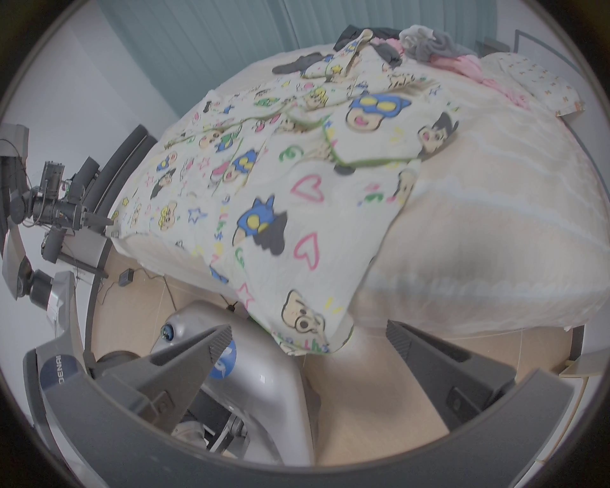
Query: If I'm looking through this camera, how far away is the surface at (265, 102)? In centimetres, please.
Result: Around 24.7 centimetres
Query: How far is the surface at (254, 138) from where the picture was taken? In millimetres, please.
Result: Around 179 millimetres
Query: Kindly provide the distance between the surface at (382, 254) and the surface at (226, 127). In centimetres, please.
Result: Around 30.3 centimetres
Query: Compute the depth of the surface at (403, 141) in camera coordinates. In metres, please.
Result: Around 0.106 metres
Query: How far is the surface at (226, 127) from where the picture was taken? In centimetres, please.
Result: Around 22.7 centimetres
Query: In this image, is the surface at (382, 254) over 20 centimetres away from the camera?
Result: No
